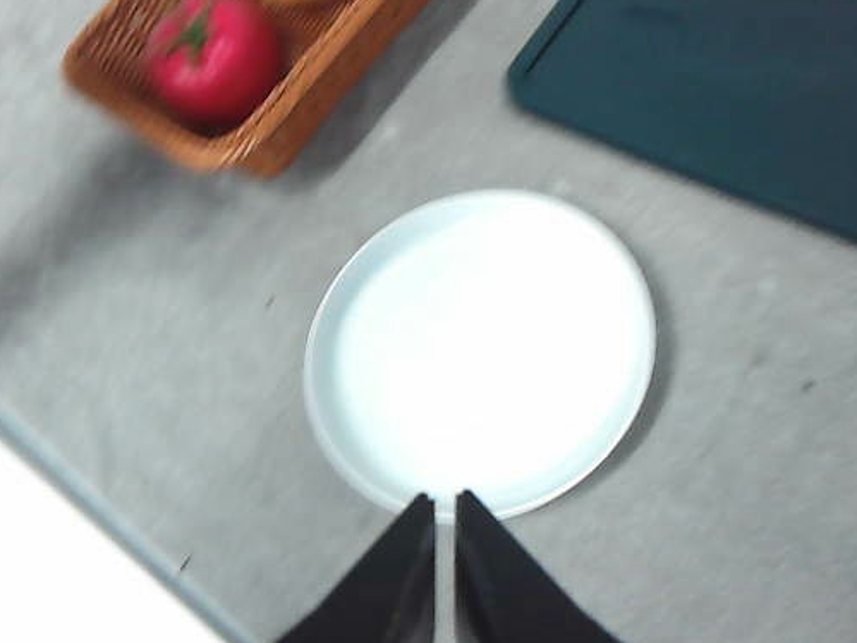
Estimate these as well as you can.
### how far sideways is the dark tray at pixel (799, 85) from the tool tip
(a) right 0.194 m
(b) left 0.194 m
a

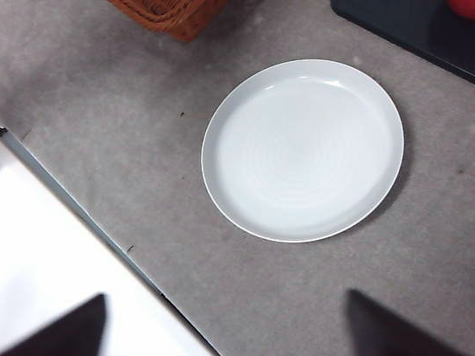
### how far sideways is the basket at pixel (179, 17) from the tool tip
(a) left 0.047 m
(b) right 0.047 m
a

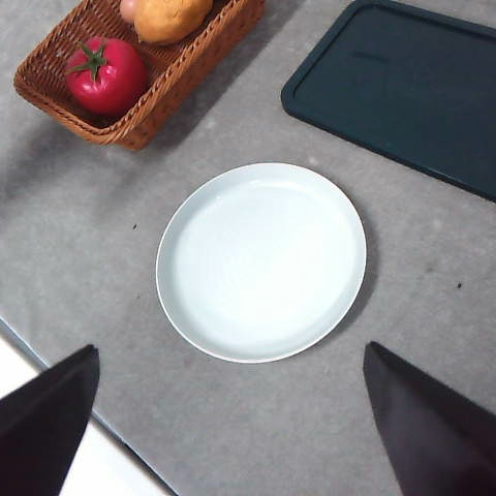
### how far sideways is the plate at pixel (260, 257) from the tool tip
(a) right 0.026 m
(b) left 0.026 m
a

